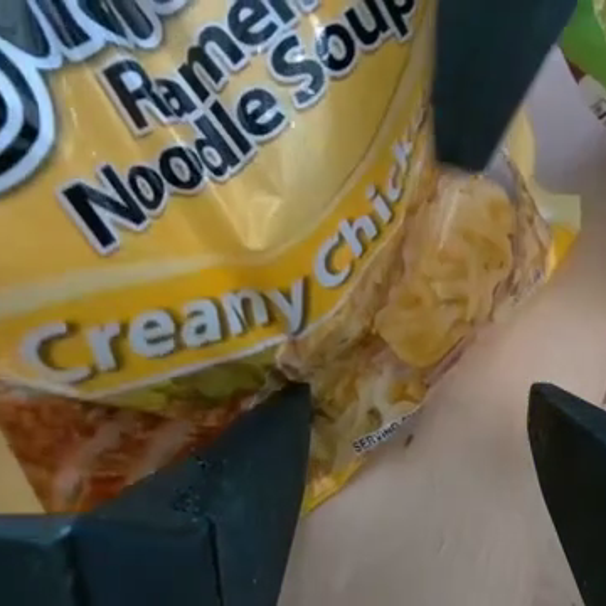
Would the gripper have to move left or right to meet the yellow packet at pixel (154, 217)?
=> Left, judging by the image.
